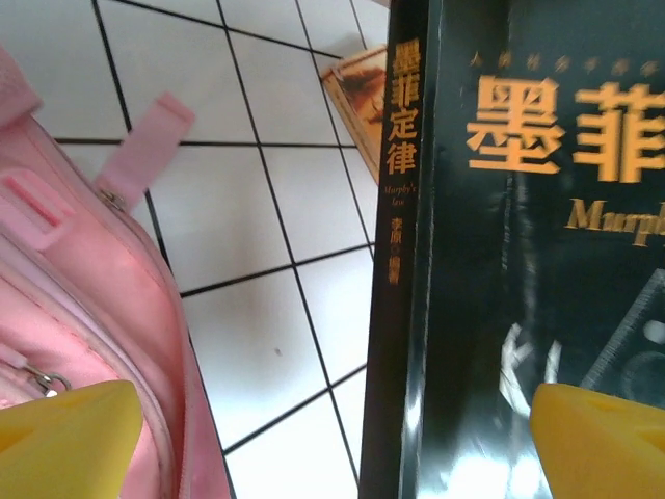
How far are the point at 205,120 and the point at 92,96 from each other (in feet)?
0.243

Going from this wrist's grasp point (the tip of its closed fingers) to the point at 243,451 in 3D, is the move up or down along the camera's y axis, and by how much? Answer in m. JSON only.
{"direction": "down", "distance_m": 0.093}

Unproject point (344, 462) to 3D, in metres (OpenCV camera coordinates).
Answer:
(0.011, 0.162, 0.315)

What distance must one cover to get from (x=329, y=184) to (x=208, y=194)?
12.7 cm

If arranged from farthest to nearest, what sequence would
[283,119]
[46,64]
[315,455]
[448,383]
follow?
[283,119]
[315,455]
[46,64]
[448,383]

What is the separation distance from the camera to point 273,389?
0.937ft

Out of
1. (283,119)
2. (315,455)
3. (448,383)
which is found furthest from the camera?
(283,119)

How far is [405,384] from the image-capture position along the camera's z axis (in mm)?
108

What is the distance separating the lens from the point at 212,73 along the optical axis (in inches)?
12.25

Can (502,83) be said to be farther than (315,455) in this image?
No

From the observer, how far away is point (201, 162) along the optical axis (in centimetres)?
28.6

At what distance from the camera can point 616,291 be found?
0.117m

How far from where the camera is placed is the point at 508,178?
11.6 cm

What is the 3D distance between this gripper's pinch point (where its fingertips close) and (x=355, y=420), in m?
0.262

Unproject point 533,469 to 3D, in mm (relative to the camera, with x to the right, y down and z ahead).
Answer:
(58, 62, 115)

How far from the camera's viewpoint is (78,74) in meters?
0.240

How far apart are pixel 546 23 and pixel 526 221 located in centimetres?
5.9

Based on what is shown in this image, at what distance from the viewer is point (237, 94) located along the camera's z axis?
1.063ft

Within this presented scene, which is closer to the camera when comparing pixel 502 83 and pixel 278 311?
pixel 502 83

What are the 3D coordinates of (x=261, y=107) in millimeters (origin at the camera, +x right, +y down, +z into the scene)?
(-57, -119, 339)

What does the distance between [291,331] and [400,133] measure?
0.221 m

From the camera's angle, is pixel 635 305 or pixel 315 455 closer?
pixel 635 305

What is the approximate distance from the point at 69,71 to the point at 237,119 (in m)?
0.114

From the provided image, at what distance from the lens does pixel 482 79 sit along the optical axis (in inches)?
4.60

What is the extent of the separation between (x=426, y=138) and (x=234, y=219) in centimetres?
20.7

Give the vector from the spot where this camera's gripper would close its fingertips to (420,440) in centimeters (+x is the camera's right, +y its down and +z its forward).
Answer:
(2.3, 1.7, 1.7)

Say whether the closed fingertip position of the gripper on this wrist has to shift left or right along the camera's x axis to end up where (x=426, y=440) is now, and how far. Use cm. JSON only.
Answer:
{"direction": "right", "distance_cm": 2.5}
